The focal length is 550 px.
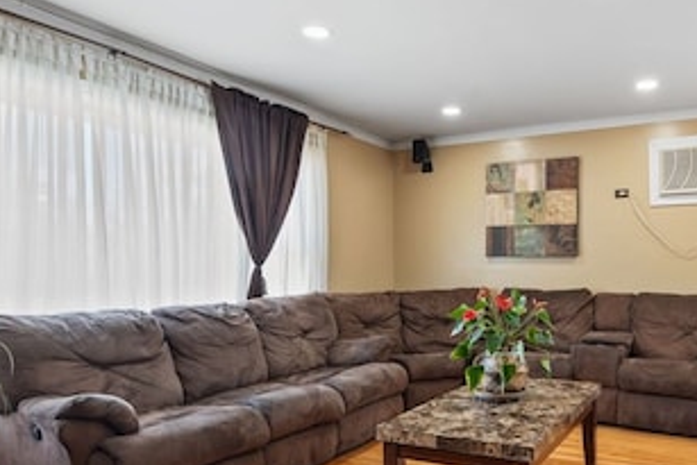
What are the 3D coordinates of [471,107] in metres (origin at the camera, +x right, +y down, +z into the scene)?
(1.06, -1.01, 4.46)

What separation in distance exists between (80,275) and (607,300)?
12.2 ft

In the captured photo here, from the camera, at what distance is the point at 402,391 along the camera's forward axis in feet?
12.6

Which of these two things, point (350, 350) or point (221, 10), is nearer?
point (221, 10)

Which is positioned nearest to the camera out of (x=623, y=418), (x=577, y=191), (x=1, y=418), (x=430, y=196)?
(x=1, y=418)

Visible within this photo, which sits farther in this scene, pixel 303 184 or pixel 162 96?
pixel 303 184

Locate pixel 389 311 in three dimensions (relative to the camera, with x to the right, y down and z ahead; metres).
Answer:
(0.41, 0.72, 4.82)

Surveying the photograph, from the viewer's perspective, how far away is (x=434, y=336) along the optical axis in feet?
15.4

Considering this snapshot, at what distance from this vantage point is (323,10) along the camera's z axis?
2.93 m

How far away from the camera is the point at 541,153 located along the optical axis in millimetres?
4888

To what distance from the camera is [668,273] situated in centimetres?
420

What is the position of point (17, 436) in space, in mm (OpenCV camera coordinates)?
(-1338, 875, 2544)

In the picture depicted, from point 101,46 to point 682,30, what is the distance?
3.21m

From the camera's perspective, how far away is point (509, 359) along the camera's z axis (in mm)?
2430

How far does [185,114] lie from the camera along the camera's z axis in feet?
12.7

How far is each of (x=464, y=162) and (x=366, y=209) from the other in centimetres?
107

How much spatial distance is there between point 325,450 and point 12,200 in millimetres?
2012

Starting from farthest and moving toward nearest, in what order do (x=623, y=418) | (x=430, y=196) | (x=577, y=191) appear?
(x=430, y=196), (x=577, y=191), (x=623, y=418)

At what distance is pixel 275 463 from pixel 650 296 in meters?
3.18

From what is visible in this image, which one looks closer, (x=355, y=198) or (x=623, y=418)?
(x=623, y=418)

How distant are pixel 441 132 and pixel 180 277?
282cm

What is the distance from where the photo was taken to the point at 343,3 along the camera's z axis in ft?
9.33

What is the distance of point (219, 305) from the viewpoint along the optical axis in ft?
12.1
